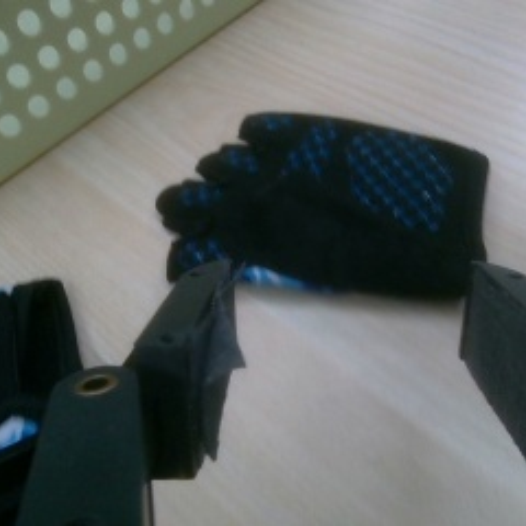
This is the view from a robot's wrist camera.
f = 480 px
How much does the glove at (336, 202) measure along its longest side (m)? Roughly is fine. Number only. 0.12
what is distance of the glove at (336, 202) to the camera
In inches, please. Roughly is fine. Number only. 7
